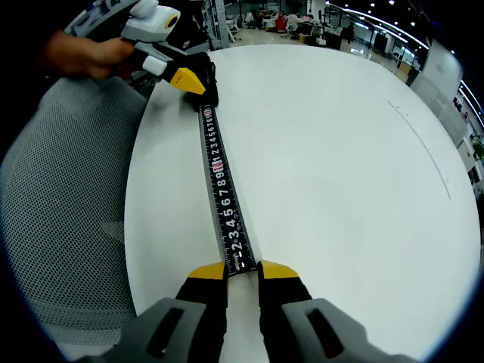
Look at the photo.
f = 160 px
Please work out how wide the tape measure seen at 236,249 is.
The tape measure seen at 236,249 measures 25 mm across.
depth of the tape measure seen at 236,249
From the lens, the tape measure seen at 236,249 is about 115 mm away.
